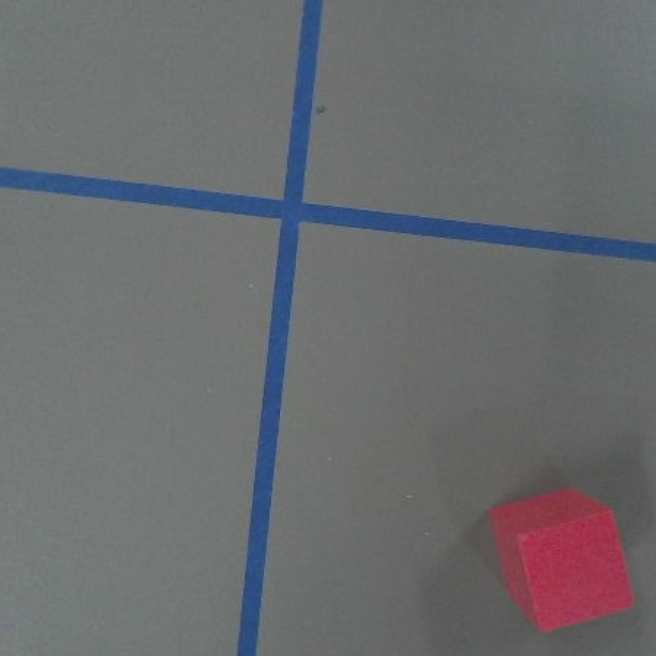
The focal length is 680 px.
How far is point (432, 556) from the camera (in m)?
0.37
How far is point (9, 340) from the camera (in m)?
0.35
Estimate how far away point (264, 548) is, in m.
0.36
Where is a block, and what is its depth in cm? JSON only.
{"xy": [560, 550], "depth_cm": 32.2}
